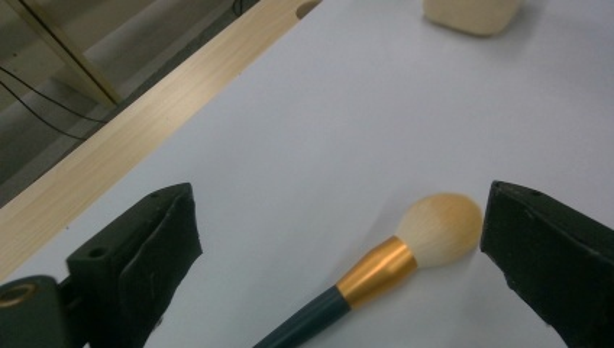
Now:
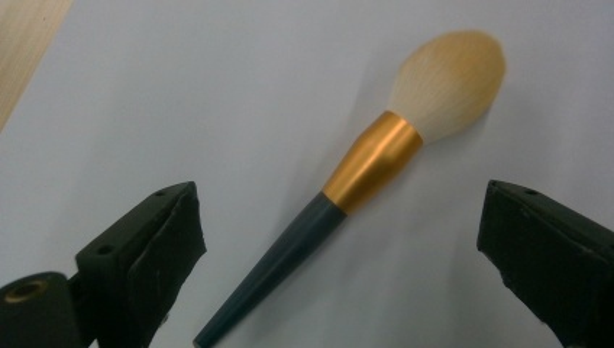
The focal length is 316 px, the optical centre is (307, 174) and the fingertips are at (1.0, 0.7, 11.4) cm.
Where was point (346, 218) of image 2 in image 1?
[350, 311]
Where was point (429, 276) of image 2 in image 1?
out of view
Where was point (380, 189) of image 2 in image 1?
[380, 294]
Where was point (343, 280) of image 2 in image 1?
out of view
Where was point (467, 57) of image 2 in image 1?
[453, 211]
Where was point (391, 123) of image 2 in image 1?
[396, 245]
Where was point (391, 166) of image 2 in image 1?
[391, 277]
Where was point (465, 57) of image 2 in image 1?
[452, 211]
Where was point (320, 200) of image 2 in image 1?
[333, 291]
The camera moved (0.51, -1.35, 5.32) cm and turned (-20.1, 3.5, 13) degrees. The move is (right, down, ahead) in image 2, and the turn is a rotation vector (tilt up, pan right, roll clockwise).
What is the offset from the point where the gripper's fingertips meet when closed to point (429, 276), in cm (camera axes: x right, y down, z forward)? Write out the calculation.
Same point in image 1: out of view, so can't triangulate
Depth by eye ≈ 14.4 cm
Right of the camera = (x - centre x) * depth / focal length = (429 - 307) * 14.4 / 316 = 5.6 cm
Down from the camera = (y - centre y) * depth / focal length = (276 - 174) * 14.4 / 316 = 4.6 cm
From the fingertips = (right, down, depth) - fingertips = (5.6, 4.6, 14.4) - (1.0, 0.7, 11.4) = (4.6, 3.9, 3.0) cm
Between the fingers? no
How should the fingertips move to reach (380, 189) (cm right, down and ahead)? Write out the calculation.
Same point in image 1: (380, 294)
Lens distortion: small
With the camera's turn undone = (380, 294) rotated by (20.1, -3.5, -13) degrees = (368, 162)
Parallax in y = 162 - 189 = -27 px
Pixels from centre = 162 - 174 = -12 px
Depth = (focal length * move down - pixels from centre * move ahead) / parallax = (316 * (-1.35) - (-12) * 5.32) / (-27) = (-426.6 - (-63.84)) / (-27) = -362.76 / (-27) = 13.4 cm
Right of the camera = (x - centre x) * depth / focal length = (380 - 307) * 13.4 / 316 = 3.1 cm
Down from the camera = (y - centre y) * depth / focal length = (189 - 174) * 13.4 / 316 = 0.6 cm
From the fingertips = (right, down, depth) - fingertips = (3.1, 0.6, 13.4) - (1.0, 0.7, 11.4) = (2.1, -0.1, 2.0) cm
Between the fingers? no
